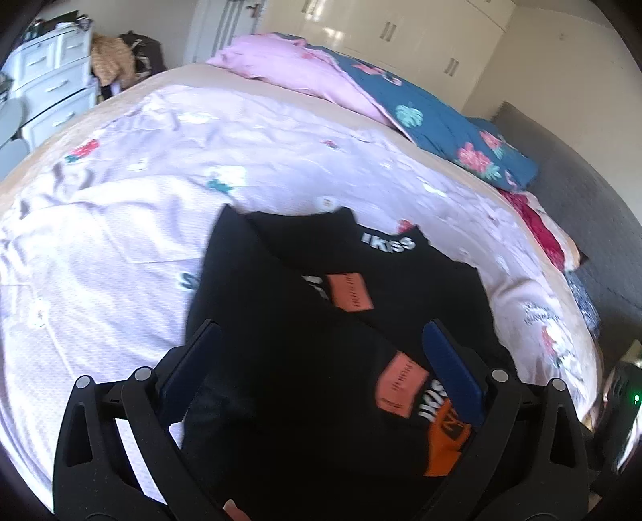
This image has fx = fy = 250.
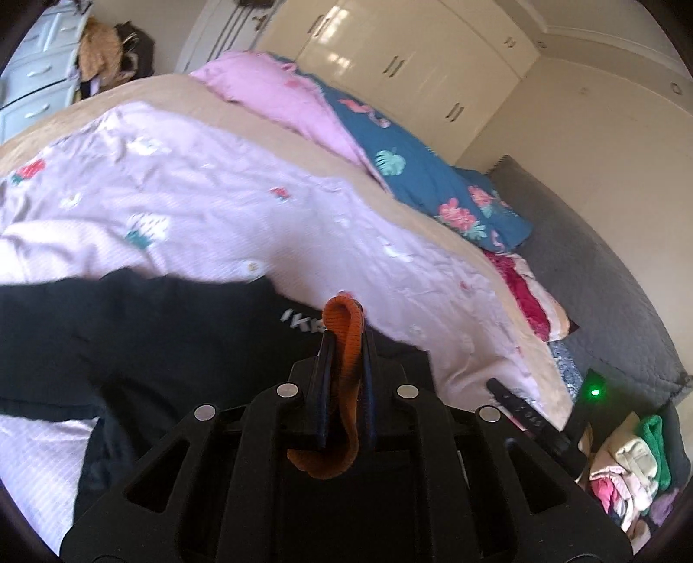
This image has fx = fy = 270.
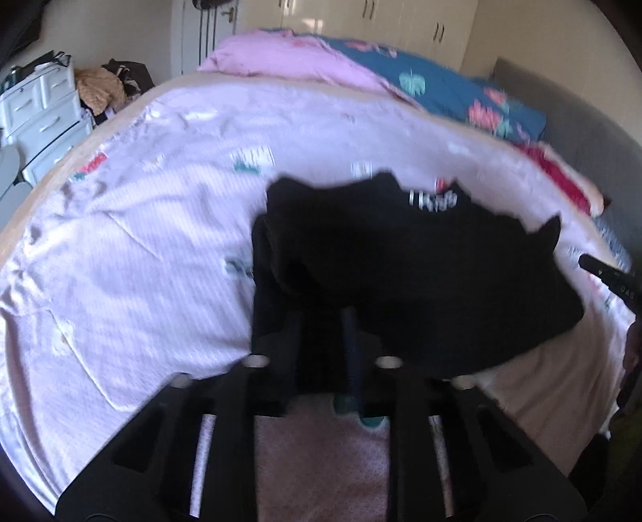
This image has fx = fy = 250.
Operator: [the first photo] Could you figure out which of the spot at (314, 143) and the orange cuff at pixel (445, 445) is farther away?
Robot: The spot at (314, 143)
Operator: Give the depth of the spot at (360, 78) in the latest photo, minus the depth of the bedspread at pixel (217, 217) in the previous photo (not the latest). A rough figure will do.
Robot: 47 cm
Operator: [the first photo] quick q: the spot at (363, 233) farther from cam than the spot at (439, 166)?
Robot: No
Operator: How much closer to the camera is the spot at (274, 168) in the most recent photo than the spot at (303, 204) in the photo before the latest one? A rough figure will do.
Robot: 22 cm
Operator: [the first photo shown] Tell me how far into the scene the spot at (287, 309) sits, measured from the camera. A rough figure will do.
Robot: About 21 cm
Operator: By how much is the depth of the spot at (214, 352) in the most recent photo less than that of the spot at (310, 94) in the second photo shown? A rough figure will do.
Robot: 77 cm
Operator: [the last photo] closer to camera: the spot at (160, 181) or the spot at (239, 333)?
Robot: The spot at (239, 333)
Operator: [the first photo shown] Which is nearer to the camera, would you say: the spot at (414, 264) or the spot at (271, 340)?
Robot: The spot at (271, 340)
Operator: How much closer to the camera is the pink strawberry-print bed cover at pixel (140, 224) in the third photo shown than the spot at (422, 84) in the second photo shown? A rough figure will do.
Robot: 181 cm
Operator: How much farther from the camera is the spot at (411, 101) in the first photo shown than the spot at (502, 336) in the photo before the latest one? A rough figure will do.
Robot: 24 cm
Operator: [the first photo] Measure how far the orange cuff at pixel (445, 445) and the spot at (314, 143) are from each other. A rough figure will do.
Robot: About 54 cm
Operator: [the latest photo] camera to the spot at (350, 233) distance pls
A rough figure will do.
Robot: About 22 cm
